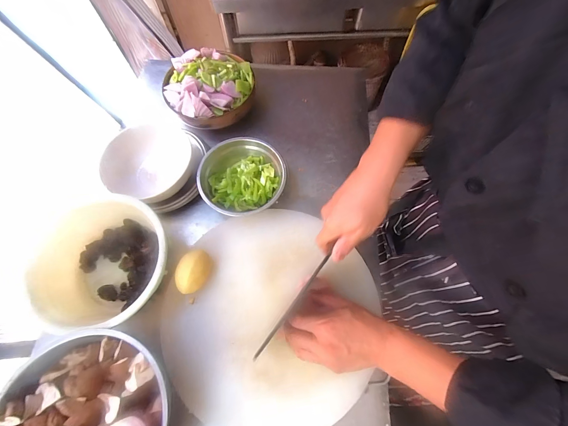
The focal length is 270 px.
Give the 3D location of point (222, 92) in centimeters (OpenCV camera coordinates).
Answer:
(-13.1, -25.5, 56.5)

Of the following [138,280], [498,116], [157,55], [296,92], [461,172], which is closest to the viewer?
[498,116]

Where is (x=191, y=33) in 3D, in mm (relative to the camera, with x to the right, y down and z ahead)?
(-541, -1041, 1546)

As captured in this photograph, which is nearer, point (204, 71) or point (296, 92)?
point (204, 71)

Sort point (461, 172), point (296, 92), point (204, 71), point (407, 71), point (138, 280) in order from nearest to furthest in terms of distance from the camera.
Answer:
point (461, 172) < point (407, 71) < point (138, 280) < point (204, 71) < point (296, 92)

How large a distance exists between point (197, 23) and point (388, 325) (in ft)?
5.835

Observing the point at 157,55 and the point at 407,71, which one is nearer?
the point at 407,71

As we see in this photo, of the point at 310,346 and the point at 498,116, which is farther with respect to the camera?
the point at 310,346

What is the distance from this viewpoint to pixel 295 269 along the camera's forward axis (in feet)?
1.588

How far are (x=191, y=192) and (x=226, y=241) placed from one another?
0.127 m

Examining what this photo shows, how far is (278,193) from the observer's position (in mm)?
511

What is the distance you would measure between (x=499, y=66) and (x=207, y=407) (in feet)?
1.815

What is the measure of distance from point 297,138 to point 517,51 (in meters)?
0.441

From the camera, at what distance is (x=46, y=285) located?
0.463m

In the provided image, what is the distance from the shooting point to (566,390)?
0.817 ft

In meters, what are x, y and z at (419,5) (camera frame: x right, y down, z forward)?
(0.557, -0.855, 1.096)

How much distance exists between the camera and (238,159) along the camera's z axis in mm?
597

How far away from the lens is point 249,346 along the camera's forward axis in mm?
436

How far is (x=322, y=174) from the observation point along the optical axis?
1.874ft

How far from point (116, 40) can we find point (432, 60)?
1.113 meters

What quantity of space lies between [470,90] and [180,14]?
1647 millimetres

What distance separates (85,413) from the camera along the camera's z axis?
37.4 centimetres

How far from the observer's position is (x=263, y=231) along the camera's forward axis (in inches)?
20.73
